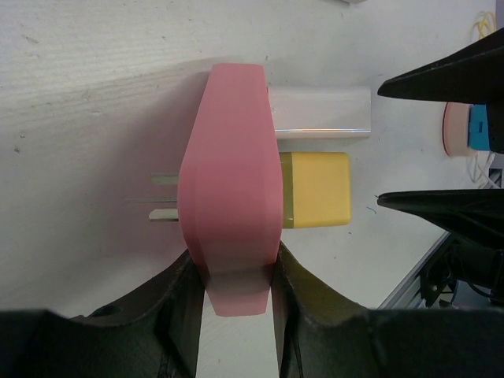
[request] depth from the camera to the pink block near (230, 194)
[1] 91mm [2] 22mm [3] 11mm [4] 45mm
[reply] [1]
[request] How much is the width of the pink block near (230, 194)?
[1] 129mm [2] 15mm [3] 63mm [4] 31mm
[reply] [4]
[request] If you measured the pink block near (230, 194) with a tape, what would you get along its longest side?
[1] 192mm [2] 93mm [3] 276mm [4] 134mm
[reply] [4]
